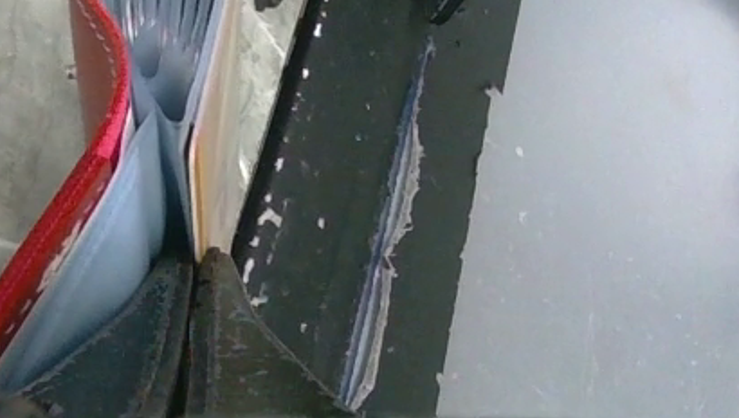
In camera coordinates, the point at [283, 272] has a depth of 11.5 in.
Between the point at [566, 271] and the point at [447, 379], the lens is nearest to the point at [447, 379].
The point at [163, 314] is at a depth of 4.1 in.
